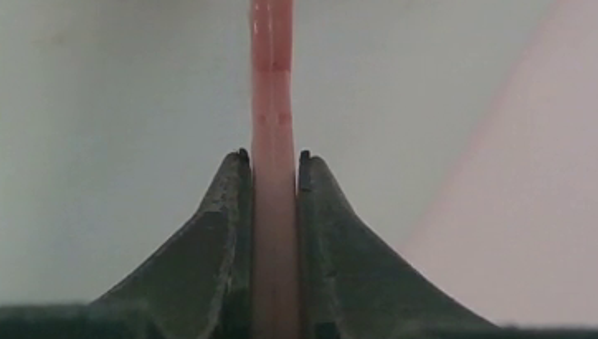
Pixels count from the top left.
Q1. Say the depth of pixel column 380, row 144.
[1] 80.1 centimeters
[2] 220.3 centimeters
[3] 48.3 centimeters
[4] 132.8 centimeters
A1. [3]

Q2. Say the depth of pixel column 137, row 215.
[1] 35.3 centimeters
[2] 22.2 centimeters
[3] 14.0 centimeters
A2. [1]

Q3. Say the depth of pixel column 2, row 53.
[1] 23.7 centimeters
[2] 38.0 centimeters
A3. [1]

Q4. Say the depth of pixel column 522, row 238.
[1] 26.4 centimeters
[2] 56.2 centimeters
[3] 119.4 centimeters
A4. [2]

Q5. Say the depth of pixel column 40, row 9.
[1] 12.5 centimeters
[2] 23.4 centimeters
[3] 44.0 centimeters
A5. [2]

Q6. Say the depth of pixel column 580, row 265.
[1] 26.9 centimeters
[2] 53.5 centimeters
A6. [2]

